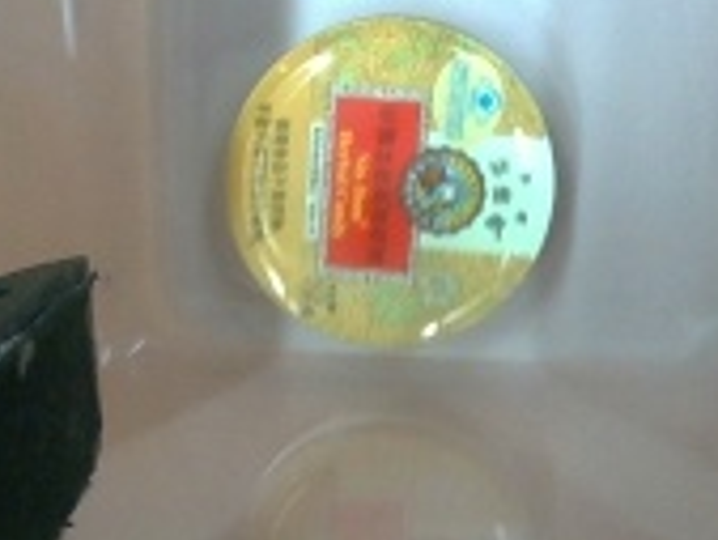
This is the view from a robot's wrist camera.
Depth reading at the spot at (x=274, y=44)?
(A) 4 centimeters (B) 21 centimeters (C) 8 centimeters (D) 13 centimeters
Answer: B
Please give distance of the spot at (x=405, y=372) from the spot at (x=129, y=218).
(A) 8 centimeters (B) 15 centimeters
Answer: A
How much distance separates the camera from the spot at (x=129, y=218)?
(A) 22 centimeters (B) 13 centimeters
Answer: A
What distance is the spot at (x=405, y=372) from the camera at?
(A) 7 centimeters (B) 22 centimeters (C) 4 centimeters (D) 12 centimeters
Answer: B
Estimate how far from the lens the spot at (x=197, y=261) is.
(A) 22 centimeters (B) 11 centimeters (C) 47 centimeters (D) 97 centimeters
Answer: A
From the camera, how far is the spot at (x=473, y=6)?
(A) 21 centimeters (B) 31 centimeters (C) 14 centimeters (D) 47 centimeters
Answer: A
